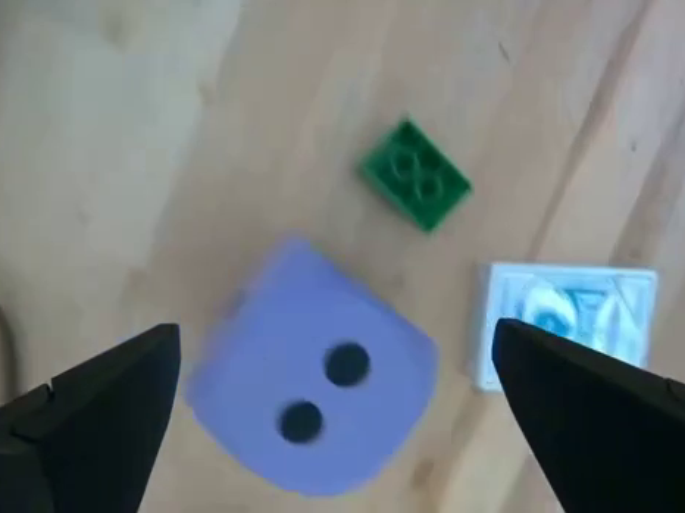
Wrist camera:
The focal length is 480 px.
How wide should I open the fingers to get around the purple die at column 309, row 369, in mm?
83 mm

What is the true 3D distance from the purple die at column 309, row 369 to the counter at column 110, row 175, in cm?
14.0 cm

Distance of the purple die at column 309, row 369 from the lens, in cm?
17.3 cm

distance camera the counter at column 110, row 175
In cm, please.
23.6 cm

